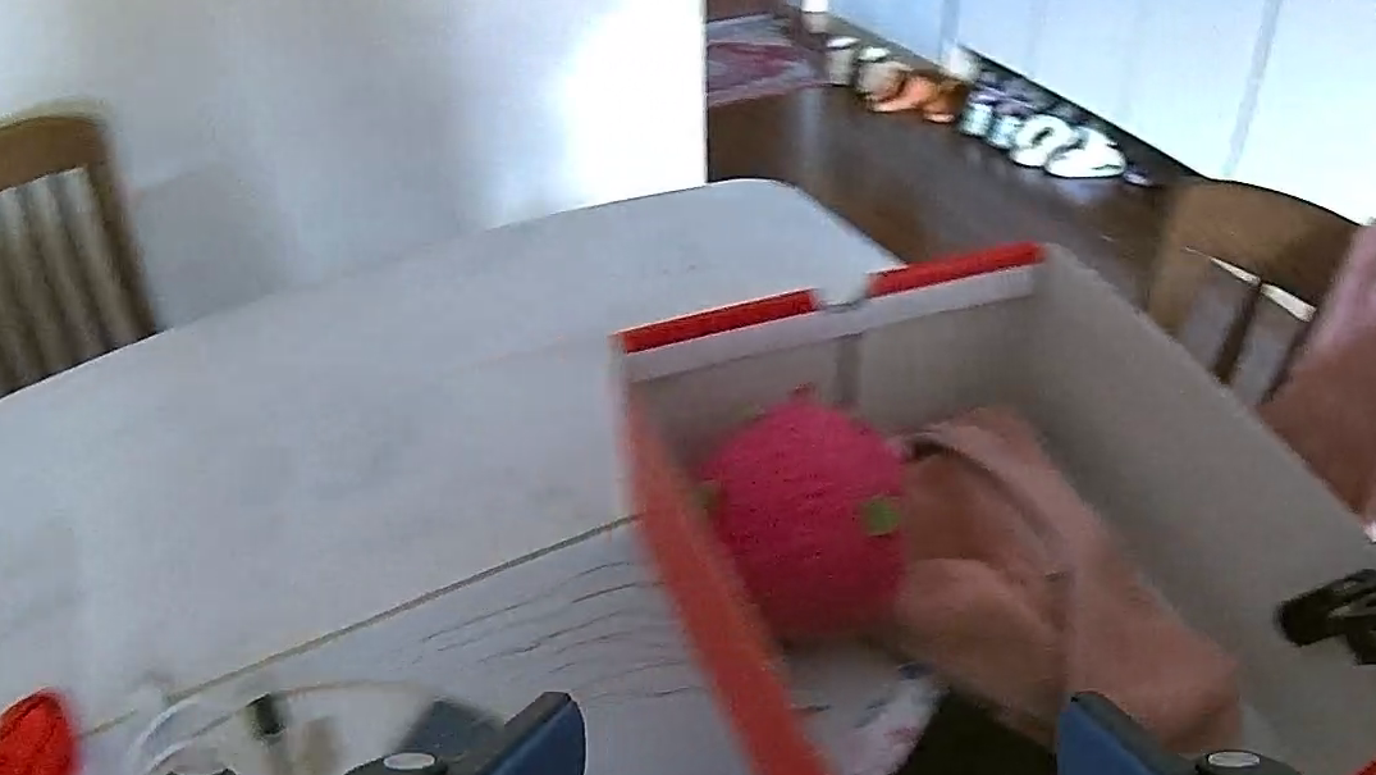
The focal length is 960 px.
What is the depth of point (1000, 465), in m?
0.38
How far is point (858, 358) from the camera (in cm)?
39.6
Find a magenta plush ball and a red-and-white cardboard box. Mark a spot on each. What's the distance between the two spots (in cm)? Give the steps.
Magenta plush ball: at (800, 489), depth ≈ 32.5 cm
Red-and-white cardboard box: at (1219, 513), depth ≈ 35.2 cm
Gap across the image ≈ 16.3 cm
Depth gap = 35.2 - 32.5 = 2.7 cm
Straight-line distance = √(gap across the image² + depth gap²) = √(16.3² + 2.7²) = 16.5 cm
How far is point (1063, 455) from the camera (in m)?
0.43
